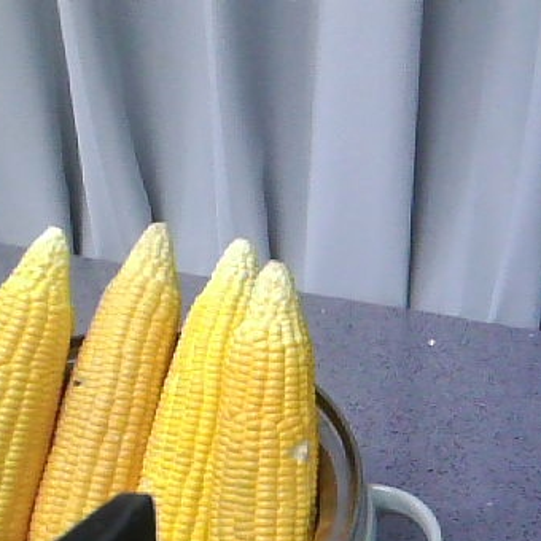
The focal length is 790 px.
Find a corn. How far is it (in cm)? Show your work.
Pixel: (107, 412)
Endpoints: (69, 382), (155, 405)
Span in pixels = √((155 - 69)² + (405 - 382)²) = 89 px
Physical span ≈ 4.3 cm
Depth = focal length × physical span / span in pixels = 790 × 4.3 / 89 = 38.2 cm
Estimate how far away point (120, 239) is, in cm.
77.9
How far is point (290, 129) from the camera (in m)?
0.687
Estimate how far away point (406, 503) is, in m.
0.357
